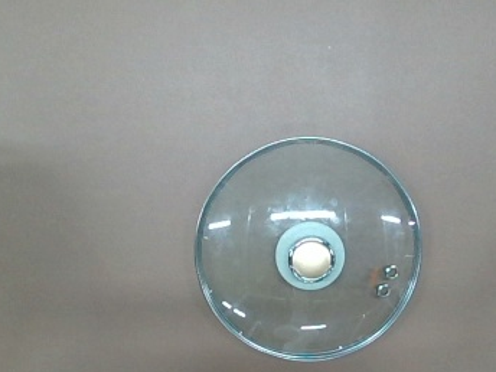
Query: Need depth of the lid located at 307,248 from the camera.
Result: approximately 56.6 cm
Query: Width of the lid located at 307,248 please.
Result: approximately 23.8 cm
